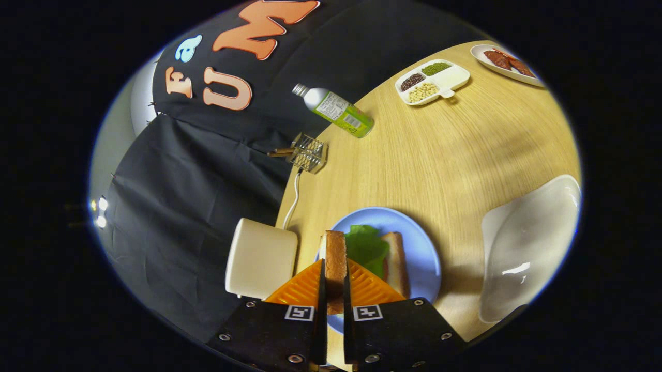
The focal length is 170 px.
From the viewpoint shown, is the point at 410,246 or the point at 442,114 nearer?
the point at 410,246

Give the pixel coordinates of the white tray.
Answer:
(527, 243)

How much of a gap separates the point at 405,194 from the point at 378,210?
0.168ft

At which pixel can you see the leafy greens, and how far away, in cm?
[366, 248], 18.5 cm

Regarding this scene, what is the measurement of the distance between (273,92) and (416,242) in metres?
0.781

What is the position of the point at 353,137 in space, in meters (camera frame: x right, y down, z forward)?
(0.046, -0.164, 0.413)

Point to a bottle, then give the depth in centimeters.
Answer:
[339, 111], 30.5 centimeters

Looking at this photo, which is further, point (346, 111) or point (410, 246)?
point (346, 111)

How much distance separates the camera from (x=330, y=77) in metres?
0.475

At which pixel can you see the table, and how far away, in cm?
[455, 150], 16.9 cm

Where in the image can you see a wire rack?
[309, 152]

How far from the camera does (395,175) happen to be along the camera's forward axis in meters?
0.246

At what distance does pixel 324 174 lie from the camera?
463 millimetres

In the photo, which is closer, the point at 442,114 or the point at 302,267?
the point at 442,114

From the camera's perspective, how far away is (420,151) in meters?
0.220

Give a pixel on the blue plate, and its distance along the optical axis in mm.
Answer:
(421,243), 148 mm

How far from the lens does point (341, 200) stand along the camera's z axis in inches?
13.44

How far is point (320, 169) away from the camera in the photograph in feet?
1.653

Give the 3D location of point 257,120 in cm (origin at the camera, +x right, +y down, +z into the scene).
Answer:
(-44.1, -46.8, 80.1)

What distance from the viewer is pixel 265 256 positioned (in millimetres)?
335

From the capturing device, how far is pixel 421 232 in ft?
0.465

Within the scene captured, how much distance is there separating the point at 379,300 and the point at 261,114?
95.5 cm

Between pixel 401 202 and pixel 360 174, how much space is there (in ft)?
0.423
